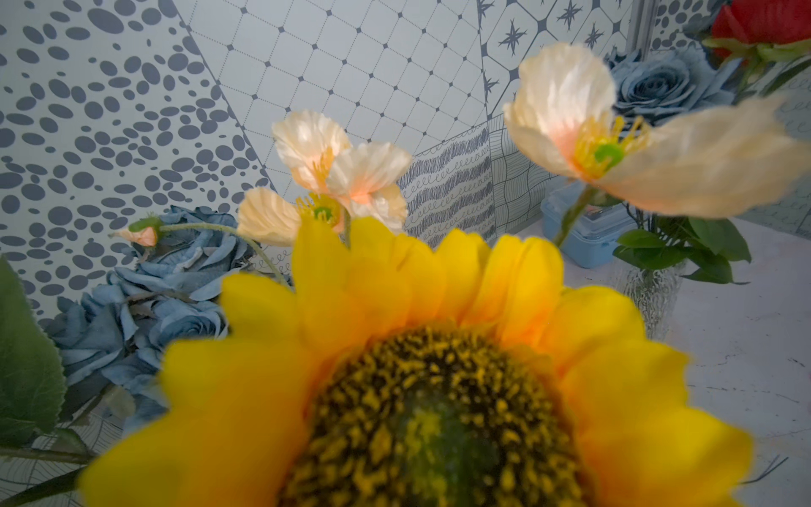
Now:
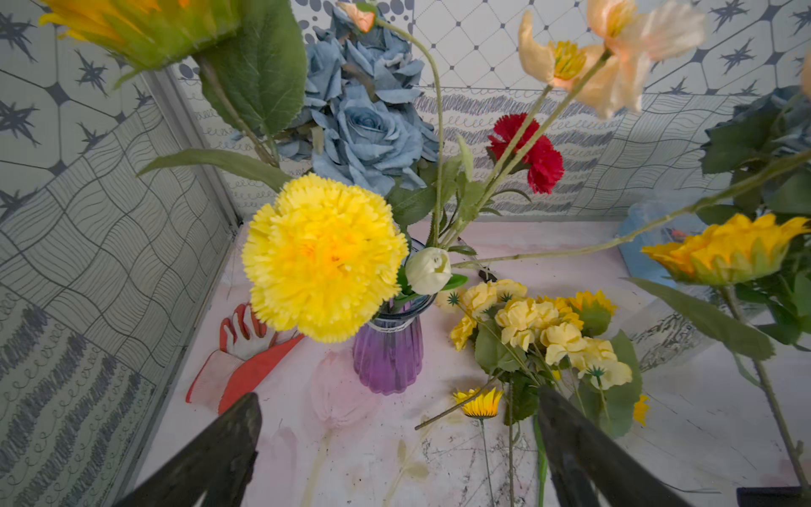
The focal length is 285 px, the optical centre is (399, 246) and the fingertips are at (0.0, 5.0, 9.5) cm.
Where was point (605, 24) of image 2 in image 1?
[314, 182]
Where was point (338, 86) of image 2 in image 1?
[131, 323]
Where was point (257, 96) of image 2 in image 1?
[10, 406]
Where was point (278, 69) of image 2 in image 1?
[19, 368]
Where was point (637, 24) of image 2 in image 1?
[336, 174]
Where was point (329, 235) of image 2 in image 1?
out of view
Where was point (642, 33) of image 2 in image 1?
[342, 182]
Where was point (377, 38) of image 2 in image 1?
[177, 240]
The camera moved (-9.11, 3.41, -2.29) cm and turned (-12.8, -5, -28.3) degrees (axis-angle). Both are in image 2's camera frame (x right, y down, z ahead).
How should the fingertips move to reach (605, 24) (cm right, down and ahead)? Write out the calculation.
In image 1: (314, 182)
Lens distortion: small
Without the rotation = (314, 182) rotated by (12.8, 5, 28.3) degrees = (392, 84)
Disparity in x = 392 - 605 = -213 px
Pixels from centre = 392 - 399 = -7 px
Depth = (focal length * move right - pixels from centre * move ahead) / disparity = (285 * (-9.11) - (-7) * (-2.29)) / (-213) = (-2596.35 - 16.03) / (-213) = -2612.38 / (-213) = 12.3 cm
Right of the camera: about 8.9 cm
Down from the camera: about -9.0 cm
Offset = (right, down, depth) - fingertips = (8.9, -9.0, 12.3) - (0.0, 5.0, 9.5) = (8.9, -14.0, 2.8) cm
Is that point where the fingertips would close? no
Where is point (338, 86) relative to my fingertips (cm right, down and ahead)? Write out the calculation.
In image 1: (131, 323)
Lens distortion: small
Without the rotation = (131, 323) rotated by (12.8, 5, 28.3) degrees = (181, 136)
Disparity in x = 181 - 338 = -157 px
Pixels from centre = 181 - 399 = -218 px
Depth = (focal length * move right - pixels from centre * move ahead) / disparity = (285 * (-9.11) - (-218) * (-2.29)) / (-157) = (-2596.35 - 499.22) / (-157) = -3095.57 / (-157) = 19.7 cm
Right of the camera: about -4.2 cm
Down from the camera: about -10.4 cm
Offset = (right, down, depth) - fingertips = (-4.2, -10.4, 19.7) - (0.0, 5.0, 9.5) = (-4.2, -15.4, 10.2) cm
Is that point where the fingertips would close? no
